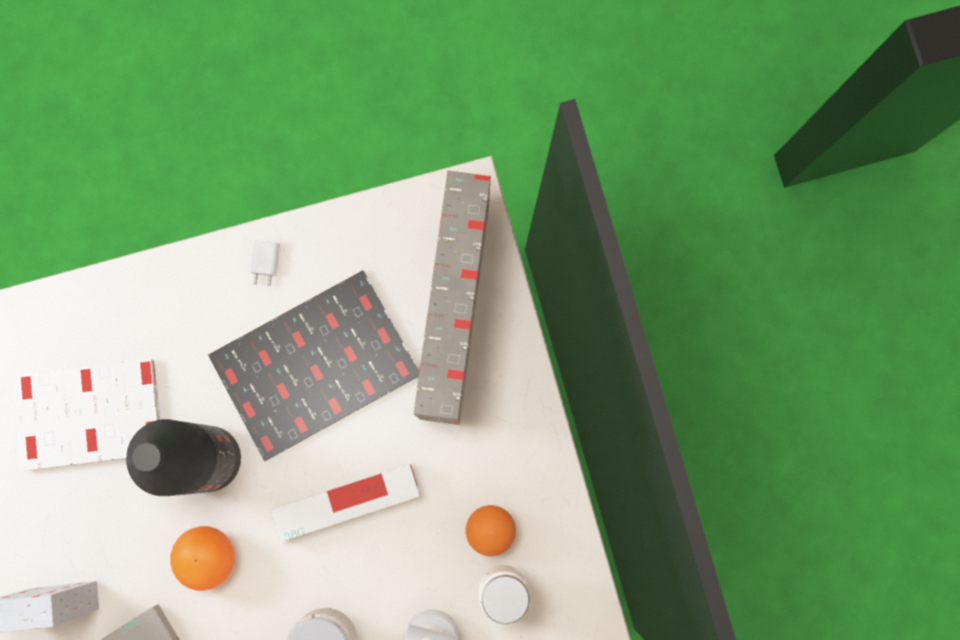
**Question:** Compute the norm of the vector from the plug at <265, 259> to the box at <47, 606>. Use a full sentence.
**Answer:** The box at <47, 606> lies at a distance from the plug at <265, 259> of about 0.51 m.

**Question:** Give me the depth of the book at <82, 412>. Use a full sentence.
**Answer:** The camera is separated from the book at <82, 412> by 1.62 m.

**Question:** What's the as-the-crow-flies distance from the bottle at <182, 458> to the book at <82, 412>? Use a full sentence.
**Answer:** The vector from the bottle at <182, 458> to the book at <82, 412> has a length of 0.32 m.

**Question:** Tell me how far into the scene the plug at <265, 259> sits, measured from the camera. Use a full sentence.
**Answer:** From where the picture was taken, the plug at <265, 259> is about 1.64 m away.

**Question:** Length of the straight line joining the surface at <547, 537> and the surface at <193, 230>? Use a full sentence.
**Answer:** Between the surface at <547, 537> and the surface at <193, 230>, the distance is 1.30 m.

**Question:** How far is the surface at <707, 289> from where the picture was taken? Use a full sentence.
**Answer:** In this image, the depth of the surface at <707, 289> is roughly 2.59 m.

